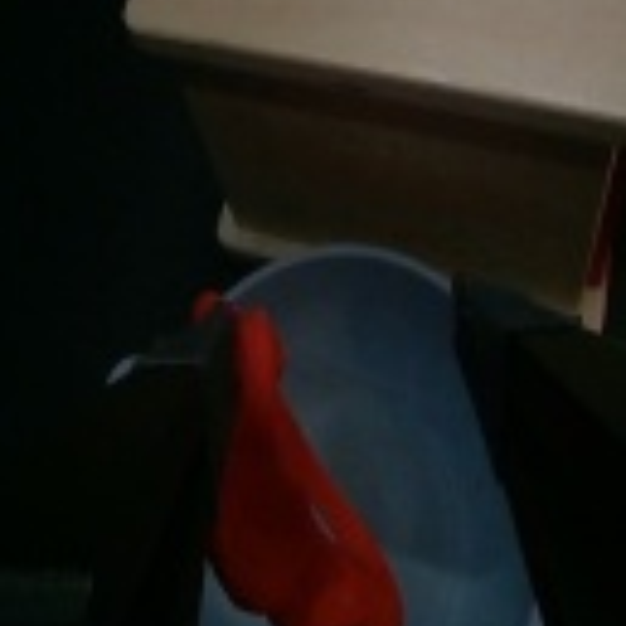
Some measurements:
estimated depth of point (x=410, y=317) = 29.4 cm
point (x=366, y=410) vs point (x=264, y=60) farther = Point (x=366, y=410)
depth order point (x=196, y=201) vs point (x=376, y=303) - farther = Point (x=196, y=201)
